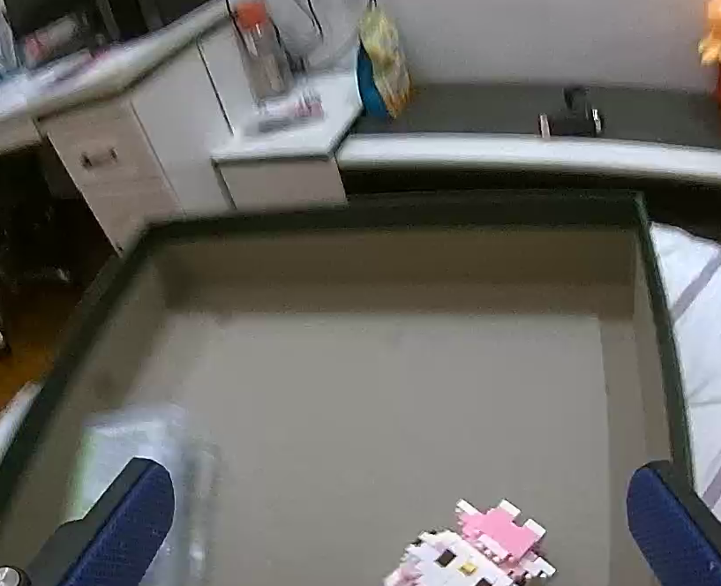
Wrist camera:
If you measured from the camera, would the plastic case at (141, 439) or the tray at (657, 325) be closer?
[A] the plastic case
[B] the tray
B

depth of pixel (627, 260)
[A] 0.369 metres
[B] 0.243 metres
B

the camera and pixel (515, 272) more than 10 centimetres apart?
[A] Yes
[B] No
A

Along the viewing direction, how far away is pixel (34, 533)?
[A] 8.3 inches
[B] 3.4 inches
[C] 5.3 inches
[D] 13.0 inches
A

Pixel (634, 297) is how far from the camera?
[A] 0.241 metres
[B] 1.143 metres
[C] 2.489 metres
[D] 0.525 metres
A

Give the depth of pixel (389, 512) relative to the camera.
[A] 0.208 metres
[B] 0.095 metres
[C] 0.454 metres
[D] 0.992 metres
A

